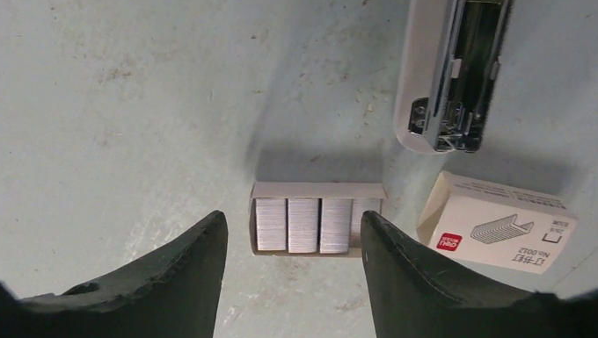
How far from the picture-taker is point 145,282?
0.080 meters

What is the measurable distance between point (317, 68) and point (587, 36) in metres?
0.097

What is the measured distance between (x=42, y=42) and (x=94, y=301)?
0.118 metres

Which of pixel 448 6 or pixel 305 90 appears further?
pixel 305 90

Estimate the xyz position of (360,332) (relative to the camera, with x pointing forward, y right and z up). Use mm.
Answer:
(199, 32, -86)

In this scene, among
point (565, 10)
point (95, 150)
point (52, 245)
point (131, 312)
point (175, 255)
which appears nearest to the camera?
point (131, 312)

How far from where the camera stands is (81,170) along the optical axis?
0.160 metres

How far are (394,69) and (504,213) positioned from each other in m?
0.070

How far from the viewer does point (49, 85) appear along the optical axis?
0.474ft

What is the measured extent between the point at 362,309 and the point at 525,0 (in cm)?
15.0

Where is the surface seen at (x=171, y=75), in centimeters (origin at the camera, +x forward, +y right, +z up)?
(14.2, -4.8, 3.6)

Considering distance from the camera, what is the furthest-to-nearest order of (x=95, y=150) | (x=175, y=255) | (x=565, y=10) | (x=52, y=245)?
1. (x=52, y=245)
2. (x=95, y=150)
3. (x=565, y=10)
4. (x=175, y=255)

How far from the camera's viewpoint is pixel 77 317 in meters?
0.049

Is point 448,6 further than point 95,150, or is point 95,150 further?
point 95,150

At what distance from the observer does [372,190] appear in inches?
6.15

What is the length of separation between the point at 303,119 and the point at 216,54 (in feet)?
0.133

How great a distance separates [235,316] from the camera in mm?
195

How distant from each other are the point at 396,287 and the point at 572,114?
0.359 feet

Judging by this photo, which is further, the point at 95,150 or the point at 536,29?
the point at 95,150

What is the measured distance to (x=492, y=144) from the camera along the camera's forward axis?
0.153 meters

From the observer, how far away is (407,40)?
0.134 m

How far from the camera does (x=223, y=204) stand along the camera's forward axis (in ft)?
0.545

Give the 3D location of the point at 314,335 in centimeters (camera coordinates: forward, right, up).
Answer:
(20.0, 0.8, -8.9)
